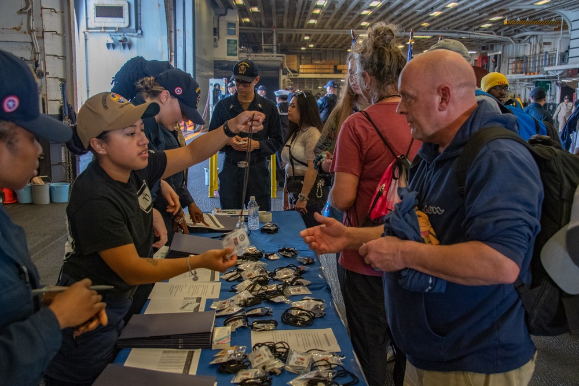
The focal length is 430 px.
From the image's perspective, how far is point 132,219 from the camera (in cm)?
165

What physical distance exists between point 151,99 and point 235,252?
1.27 meters

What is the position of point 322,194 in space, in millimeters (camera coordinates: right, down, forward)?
(309, 11, 4078)

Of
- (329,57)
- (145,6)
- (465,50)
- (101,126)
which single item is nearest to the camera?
(101,126)

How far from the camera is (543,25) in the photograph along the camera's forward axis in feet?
65.1

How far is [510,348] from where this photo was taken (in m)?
1.15

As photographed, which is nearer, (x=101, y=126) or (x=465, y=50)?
(x=101, y=126)

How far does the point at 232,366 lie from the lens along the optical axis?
1.37 m

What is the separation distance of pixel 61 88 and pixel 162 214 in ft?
18.1

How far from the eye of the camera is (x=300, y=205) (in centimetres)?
386

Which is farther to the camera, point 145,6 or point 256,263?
point 145,6

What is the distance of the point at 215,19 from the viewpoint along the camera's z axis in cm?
1368

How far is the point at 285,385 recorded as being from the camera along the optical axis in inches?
50.9

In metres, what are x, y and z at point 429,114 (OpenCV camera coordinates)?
(0.39, -0.22, 1.21)

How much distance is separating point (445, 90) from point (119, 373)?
125cm

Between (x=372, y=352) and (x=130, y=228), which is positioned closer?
(x=130, y=228)

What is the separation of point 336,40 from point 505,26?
343 inches

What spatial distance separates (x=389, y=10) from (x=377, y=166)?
16.9 meters

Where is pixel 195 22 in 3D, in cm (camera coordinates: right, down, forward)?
(-218, -395, 999)

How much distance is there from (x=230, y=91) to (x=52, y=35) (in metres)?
5.42

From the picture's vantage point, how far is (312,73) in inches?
950

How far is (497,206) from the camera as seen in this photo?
1.00m

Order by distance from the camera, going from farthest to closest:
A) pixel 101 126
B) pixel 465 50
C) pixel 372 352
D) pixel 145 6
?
pixel 145 6 > pixel 465 50 > pixel 372 352 > pixel 101 126
